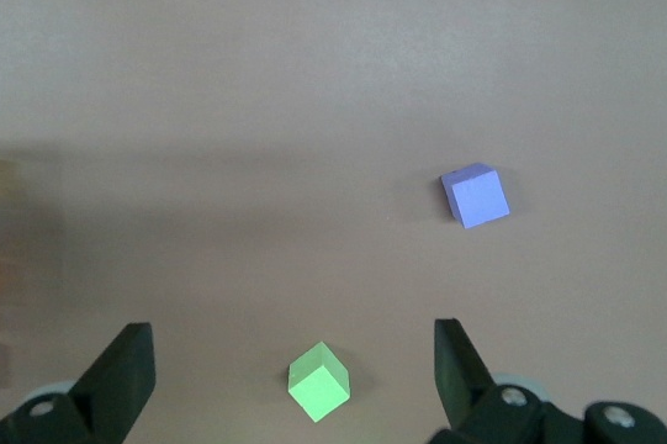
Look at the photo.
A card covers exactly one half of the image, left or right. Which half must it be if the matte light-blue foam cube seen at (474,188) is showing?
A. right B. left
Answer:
B.
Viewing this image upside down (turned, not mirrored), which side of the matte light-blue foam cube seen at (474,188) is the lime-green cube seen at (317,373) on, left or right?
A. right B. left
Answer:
A.
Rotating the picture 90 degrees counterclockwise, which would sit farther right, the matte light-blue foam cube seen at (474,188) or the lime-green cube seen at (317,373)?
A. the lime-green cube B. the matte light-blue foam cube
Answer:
A.
